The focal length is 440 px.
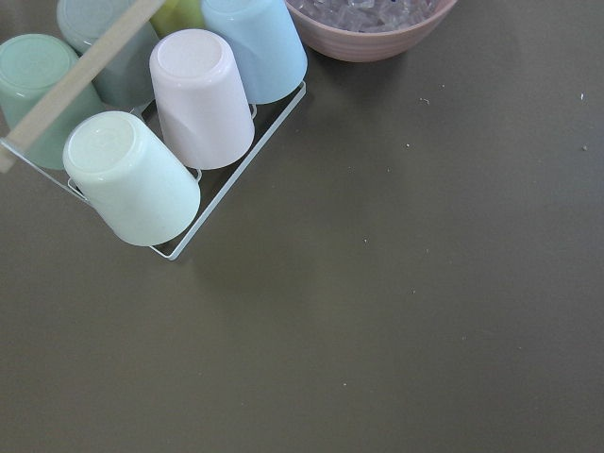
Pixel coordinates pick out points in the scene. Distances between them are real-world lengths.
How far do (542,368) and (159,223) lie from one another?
0.353m

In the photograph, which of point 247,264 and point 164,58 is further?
point 247,264

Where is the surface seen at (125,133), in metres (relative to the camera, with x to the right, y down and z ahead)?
(-0.115, -0.062, 0.286)

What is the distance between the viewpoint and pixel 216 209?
1.431ft

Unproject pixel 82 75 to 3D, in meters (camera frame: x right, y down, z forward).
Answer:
(-0.145, -0.101, 0.290)

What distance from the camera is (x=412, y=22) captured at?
17.15 inches

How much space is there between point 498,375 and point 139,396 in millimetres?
323

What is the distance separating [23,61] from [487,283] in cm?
41.9

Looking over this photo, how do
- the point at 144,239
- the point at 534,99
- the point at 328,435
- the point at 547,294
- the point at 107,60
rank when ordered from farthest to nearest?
1. the point at 534,99
2. the point at 547,294
3. the point at 328,435
4. the point at 144,239
5. the point at 107,60

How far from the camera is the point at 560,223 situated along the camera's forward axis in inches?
16.86

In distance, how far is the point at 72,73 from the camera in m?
0.288

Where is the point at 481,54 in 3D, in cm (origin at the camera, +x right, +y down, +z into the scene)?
(19.5, -19.0, 47.6)

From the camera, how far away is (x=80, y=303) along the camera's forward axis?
0.415 meters

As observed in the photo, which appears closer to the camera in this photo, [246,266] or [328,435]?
[328,435]

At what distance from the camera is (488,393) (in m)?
0.390

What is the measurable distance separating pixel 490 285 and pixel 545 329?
0.205 feet

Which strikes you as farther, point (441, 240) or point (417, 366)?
point (441, 240)

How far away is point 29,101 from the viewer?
29.7cm

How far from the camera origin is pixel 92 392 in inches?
15.56

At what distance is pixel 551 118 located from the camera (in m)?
0.456

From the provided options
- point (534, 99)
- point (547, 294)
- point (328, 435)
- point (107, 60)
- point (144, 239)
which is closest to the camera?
point (107, 60)

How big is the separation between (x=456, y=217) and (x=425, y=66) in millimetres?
171

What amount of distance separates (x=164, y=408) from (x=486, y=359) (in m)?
0.292
